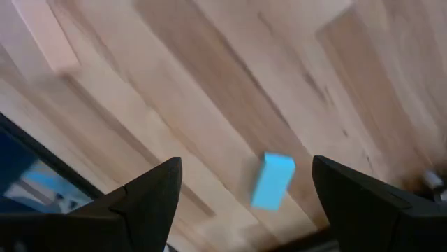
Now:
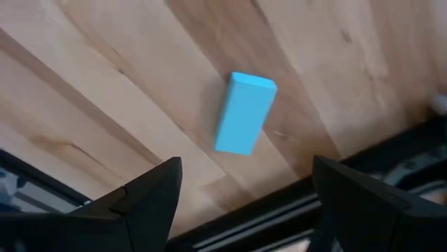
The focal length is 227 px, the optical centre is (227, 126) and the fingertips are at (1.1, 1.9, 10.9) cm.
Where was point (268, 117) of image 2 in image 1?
[290, 183]
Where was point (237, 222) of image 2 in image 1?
out of view
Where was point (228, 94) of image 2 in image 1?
[261, 168]
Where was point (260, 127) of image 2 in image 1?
[284, 189]
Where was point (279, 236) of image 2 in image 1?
out of view
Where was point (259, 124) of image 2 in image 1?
[283, 187]
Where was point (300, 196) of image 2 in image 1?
[319, 244]
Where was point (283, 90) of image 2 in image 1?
[300, 167]
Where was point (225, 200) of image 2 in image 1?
[257, 241]
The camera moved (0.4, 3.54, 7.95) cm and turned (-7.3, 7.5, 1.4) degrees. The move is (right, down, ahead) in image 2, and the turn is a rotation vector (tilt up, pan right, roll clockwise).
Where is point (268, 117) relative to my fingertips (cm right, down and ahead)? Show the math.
In image 1: (290, 183)
Lens distortion: small
With the camera's turn undone = (290, 183) rotated by (7.3, -7.5, -1.4) degrees = (259, 151)
Shift in y = 151 - 117 = 34 px
Pixels from centre = 151 - 126 = 25 px
Depth = (focal length * move down - pixels from centre * move ahead) / shift = (227 * 3.54 - 25 * 7.95) / 34 = (803.58 - 198.75) / 34 = 604.83 / 34 = 17.8 cm
Right of the camera = (x - centre x) * depth / focal length = (268 - 227) * 17.8 / 227 = 3.2 cm
Down from the camera = (y - centre y) * depth / focal length = (117 - 126) * 17.8 / 227 = -0.7 cm
From the fingertips = (right, down, depth) - fingertips = (3.2, -0.7, 17.8) - (1.1, 1.9, 10.9) = (2.1, -2.6, 6.9) cm
Would closing now pinch that exact spot? no
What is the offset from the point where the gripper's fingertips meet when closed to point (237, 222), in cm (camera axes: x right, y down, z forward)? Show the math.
In image 1: out of view, so can't triangulate
Depth by eye ~ 25.0 cm
Right of the camera ~ 1.0 cm
Down from the camera ~ 10.7 cm
From the fingertips = (right, down, depth) - fingertips = (1.0, 10.7, 25.0) - (1.1, 1.9, 10.9) = (-0.1, 8.8, 14.1) cm
Would closing now pinch that exact spot? no
